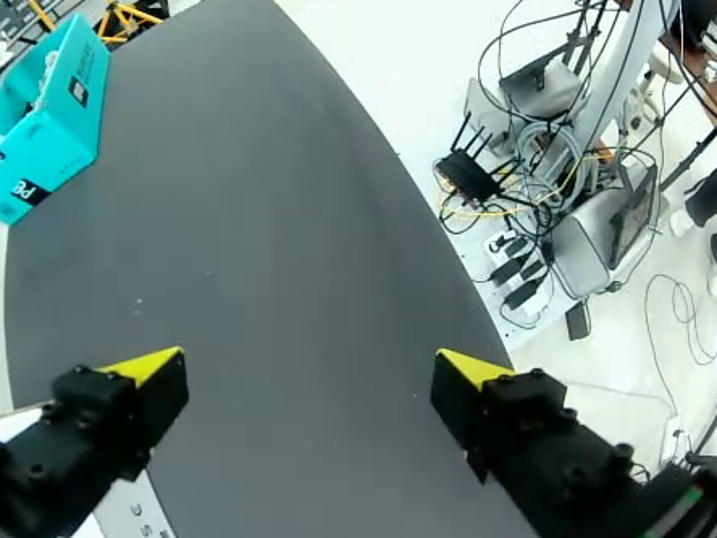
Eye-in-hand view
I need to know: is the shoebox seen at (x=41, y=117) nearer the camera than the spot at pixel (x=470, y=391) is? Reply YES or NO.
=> NO
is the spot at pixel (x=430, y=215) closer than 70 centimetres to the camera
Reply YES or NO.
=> YES
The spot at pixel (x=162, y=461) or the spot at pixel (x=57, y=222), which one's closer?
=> spot at pixel (x=162, y=461)
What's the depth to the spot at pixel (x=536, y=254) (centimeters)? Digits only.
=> 93.4
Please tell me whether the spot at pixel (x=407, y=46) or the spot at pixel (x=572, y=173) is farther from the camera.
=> spot at pixel (x=407, y=46)
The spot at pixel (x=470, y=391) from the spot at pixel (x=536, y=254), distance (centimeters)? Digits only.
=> 99.0
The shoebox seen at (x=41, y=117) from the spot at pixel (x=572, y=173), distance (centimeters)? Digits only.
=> 121.8
